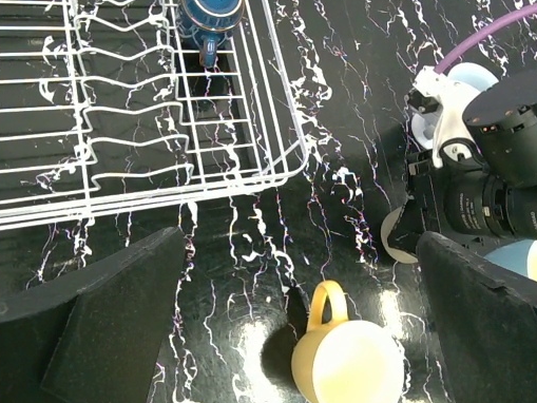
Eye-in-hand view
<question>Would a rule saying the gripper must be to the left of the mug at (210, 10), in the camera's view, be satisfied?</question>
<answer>No</answer>
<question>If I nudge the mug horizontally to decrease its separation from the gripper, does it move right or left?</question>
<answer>Right</answer>
